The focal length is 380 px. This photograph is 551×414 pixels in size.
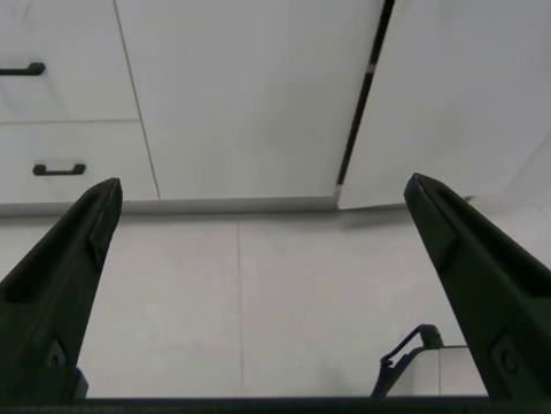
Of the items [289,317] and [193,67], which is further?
[289,317]

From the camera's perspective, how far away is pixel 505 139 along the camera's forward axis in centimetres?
77.1

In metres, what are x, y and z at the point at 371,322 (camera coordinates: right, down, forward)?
(0.189, 0.231, 0.765)

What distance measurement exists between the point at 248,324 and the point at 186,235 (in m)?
0.257

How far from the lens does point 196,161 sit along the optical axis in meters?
0.731

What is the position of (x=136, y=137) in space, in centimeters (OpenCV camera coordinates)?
(-25.9, -12.8, 67.6)

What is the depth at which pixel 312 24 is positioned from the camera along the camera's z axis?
565 mm

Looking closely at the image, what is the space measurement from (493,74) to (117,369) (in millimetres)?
829

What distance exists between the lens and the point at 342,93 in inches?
25.80

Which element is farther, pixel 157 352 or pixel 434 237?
pixel 157 352

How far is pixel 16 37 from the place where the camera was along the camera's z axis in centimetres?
52.9

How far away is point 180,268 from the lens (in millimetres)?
801

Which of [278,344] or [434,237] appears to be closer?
[434,237]

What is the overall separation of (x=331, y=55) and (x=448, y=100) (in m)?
0.237

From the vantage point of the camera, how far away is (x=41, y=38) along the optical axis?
1.752ft

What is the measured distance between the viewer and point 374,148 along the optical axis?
75.4 cm

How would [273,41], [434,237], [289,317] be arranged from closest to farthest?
[434,237], [273,41], [289,317]

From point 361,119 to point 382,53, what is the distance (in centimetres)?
12.3

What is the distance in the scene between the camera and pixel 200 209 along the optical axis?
2.930 ft

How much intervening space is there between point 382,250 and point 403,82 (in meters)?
0.383

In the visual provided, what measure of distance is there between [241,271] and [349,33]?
499 millimetres

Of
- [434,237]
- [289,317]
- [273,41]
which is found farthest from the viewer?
[289,317]

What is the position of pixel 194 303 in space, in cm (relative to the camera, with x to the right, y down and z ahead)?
(-16.7, 19.7, 75.3)
